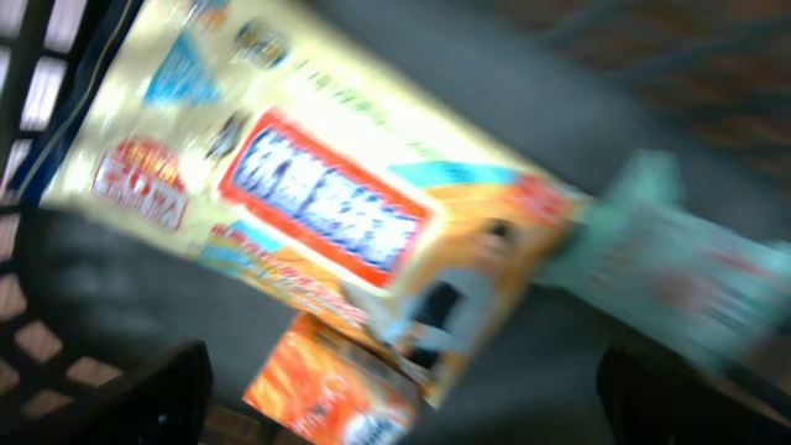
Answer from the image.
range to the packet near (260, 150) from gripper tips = 11 cm
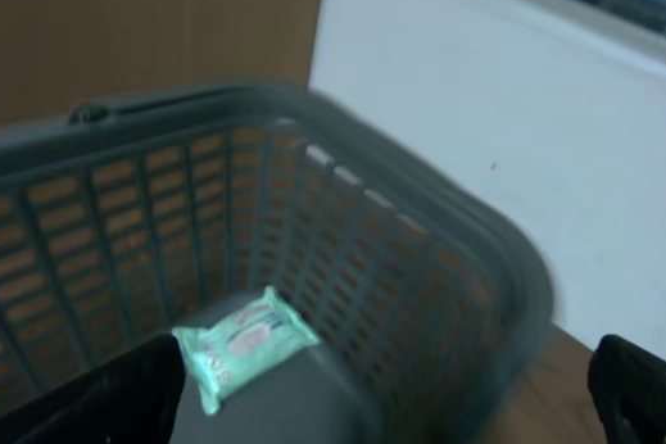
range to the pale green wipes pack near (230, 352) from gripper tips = 34 cm
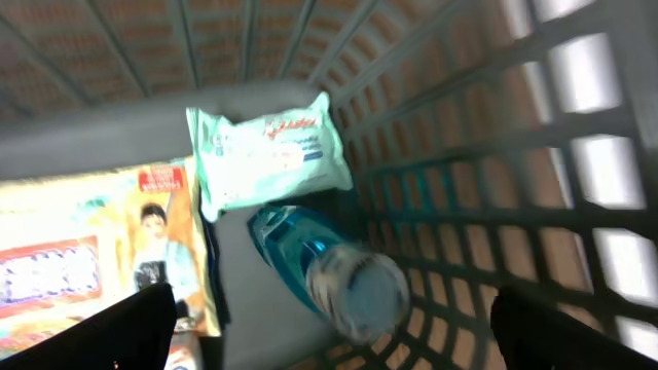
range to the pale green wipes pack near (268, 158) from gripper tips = 17 cm
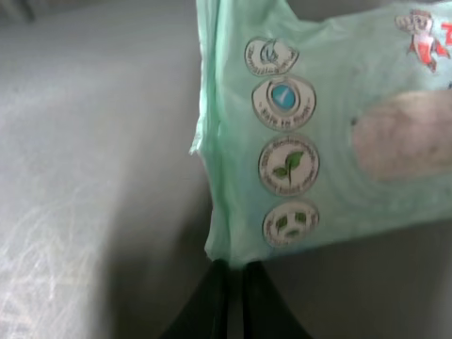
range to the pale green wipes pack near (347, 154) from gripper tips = 5 cm
